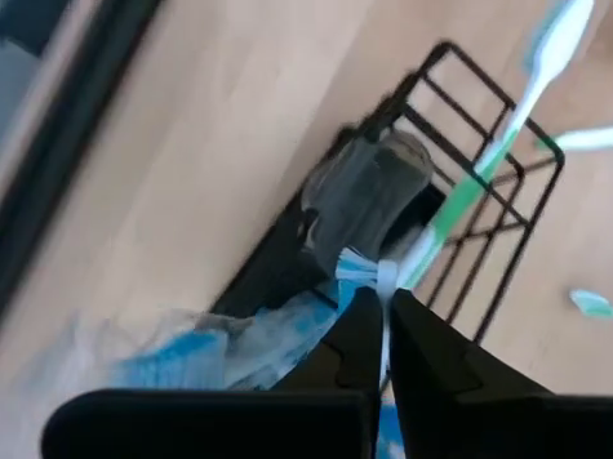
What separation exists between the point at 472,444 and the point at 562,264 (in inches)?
10.86

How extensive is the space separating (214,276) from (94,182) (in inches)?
3.25

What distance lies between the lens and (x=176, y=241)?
246 mm

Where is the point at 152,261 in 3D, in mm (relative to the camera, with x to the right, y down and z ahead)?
(-87, 18, 245)

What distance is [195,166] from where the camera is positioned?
0.797 ft

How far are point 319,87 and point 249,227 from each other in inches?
3.63

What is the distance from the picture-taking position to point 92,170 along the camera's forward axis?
9.34 inches

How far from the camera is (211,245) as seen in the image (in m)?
0.248

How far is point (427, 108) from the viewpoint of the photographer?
25.5cm

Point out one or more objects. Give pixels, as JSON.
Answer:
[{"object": "green-and-white toothbrush", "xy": [458, 203]}, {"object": "green toothbrush", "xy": [365, 272]}]

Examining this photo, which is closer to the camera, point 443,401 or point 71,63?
point 443,401

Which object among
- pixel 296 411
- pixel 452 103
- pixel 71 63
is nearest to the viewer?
pixel 296 411

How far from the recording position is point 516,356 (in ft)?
0.912

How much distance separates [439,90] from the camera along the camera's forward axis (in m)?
0.253

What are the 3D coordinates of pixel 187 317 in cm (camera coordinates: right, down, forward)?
(-6.9, 5.2, 25.0)

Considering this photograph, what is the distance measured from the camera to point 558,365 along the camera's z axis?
283 millimetres

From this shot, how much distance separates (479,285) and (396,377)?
20.8 cm
